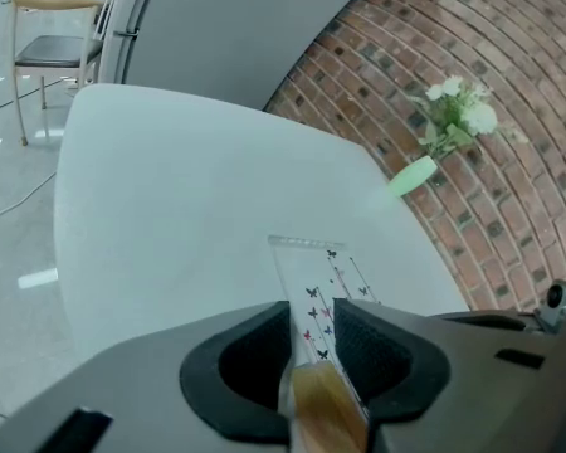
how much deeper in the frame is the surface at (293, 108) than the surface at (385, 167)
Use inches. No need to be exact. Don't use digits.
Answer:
seven inches
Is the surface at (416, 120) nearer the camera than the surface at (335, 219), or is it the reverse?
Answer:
the surface at (335, 219)
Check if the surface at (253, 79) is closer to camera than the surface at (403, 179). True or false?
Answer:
false
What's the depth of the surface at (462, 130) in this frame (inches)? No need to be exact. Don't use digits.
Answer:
ten inches
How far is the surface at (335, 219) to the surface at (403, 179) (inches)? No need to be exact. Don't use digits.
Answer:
twelve inches
